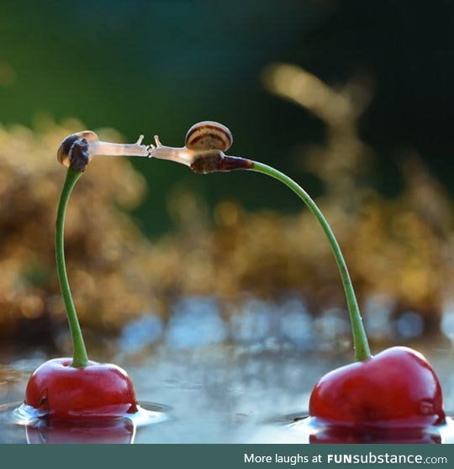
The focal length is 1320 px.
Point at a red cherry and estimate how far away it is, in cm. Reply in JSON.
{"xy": [380, 392], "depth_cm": 23.6}
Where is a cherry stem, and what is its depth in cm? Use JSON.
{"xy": [64, 276], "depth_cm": 25.2}
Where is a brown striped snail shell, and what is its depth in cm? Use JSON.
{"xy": [208, 136], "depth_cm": 23.3}
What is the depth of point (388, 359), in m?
0.24
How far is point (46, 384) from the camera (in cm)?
24.9
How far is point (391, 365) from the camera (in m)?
0.24
